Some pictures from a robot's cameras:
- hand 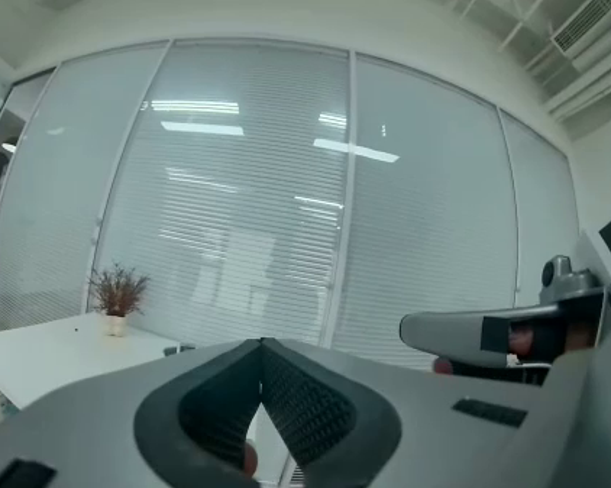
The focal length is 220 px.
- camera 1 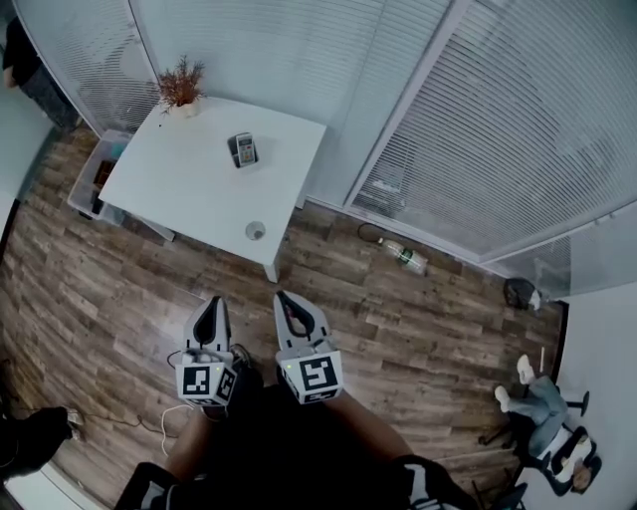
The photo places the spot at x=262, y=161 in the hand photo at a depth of 0.89 m.
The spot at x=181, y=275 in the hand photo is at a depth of 0.79 m.
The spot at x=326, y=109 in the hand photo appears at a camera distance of 0.97 m.
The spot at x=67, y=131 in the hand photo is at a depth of 0.71 m.
